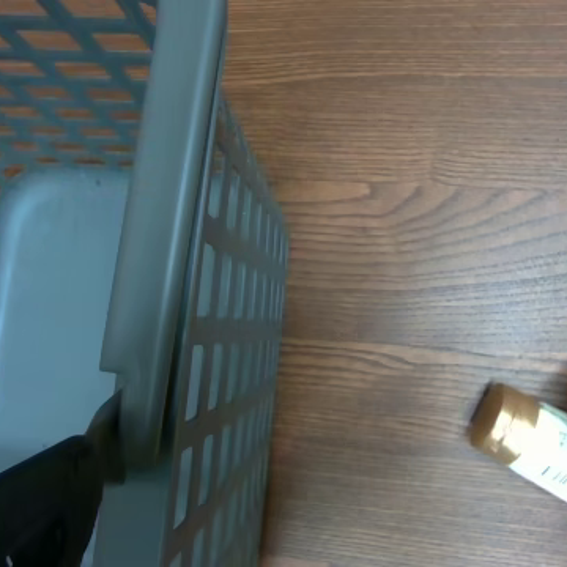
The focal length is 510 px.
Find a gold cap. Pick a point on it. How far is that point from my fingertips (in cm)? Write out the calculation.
Where the fingertips would meet: at (355, 466), depth ≈ 9.5 cm
Gold cap: at (503, 422), depth ≈ 32.0 cm
Forward = object depth - fingertip depth = 32.0 - 9.5 = 22.5 cm
Right of the fingertips ≈ 9.1 cm
Down from the fingertips ≈ 5.2 cm
Total distance = √(forward² + right² + down²) = √(22.5² + 9.1² + 5.2²) = 24.8 cm
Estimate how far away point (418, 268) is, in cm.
38.2
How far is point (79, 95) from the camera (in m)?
0.275
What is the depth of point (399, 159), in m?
0.392
